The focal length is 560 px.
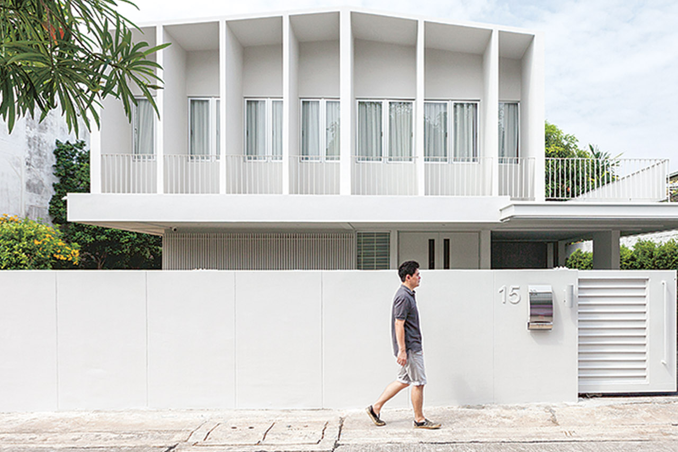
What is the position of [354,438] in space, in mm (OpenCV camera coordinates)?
(144, 1997, 5433)

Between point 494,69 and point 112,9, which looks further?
point 494,69

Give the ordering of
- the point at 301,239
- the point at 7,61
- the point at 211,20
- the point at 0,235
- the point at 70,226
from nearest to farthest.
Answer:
the point at 7,61 < the point at 0,235 < the point at 211,20 < the point at 301,239 < the point at 70,226

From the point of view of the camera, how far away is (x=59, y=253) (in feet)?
25.9

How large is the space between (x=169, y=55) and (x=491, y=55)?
660cm

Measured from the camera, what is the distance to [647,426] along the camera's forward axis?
5726mm

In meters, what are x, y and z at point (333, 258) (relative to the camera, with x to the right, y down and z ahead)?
(-0.14, 0.76, 13.57)

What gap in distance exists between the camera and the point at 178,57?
468 inches

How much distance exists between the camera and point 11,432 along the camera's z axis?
5.68 metres

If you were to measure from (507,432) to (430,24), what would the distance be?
8.32 meters

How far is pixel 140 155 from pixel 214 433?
24.0 feet

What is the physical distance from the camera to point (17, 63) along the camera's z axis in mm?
3325

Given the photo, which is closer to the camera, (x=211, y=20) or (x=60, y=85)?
(x=60, y=85)

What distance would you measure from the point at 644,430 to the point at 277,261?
923cm

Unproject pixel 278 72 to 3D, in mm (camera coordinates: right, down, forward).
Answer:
(-1361, -3447, 12388)

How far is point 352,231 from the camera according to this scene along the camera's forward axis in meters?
13.3

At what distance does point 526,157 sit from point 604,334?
232 inches

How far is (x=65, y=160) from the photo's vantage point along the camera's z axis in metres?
20.1

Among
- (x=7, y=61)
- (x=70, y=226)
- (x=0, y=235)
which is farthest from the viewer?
(x=70, y=226)

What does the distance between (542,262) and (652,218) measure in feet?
34.8

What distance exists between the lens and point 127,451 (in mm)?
5161

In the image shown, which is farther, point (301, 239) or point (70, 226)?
point (70, 226)

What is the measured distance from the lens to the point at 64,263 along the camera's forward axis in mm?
19017
